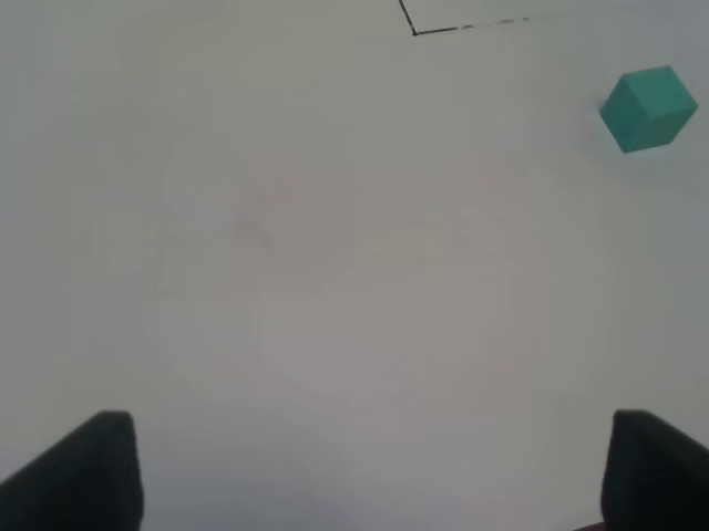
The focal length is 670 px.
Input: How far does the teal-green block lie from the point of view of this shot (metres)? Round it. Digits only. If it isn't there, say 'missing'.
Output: 0.45
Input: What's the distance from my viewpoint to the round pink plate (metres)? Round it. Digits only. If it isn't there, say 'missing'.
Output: missing
